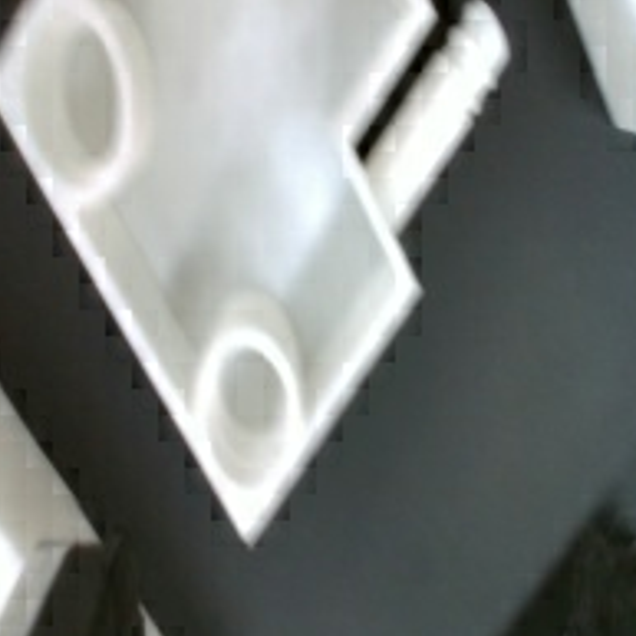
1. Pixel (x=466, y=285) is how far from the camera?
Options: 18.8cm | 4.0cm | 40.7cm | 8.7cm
18.8cm
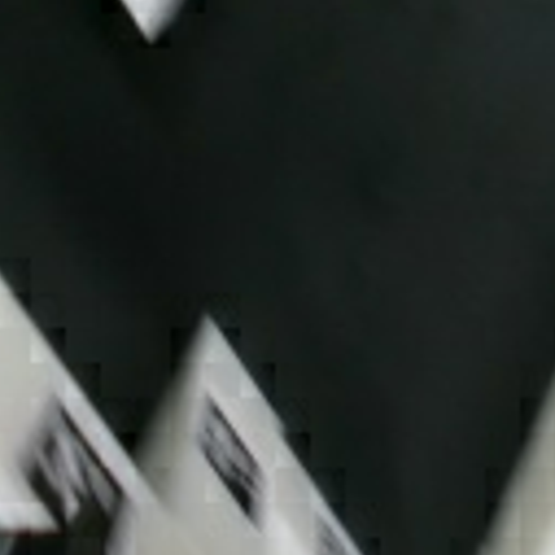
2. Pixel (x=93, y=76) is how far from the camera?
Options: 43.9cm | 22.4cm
22.4cm
